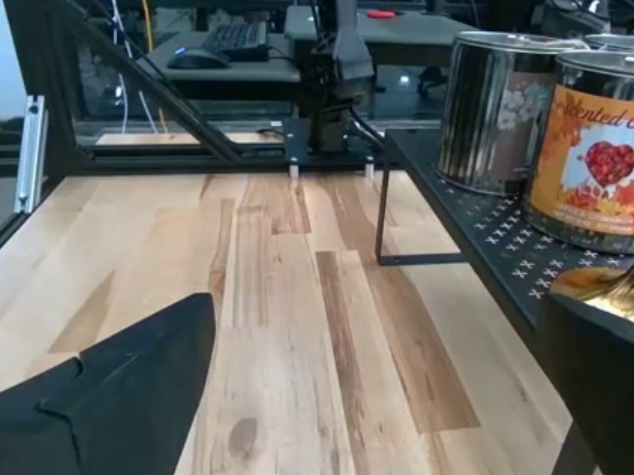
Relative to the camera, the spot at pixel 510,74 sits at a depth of 26.3 cm.
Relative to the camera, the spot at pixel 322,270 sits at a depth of 47.7 cm.
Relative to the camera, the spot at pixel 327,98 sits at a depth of 65.0 cm.
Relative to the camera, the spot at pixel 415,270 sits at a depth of 47.9 cm.
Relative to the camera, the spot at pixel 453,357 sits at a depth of 37.2 cm.
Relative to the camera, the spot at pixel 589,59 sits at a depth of 23.5 cm.
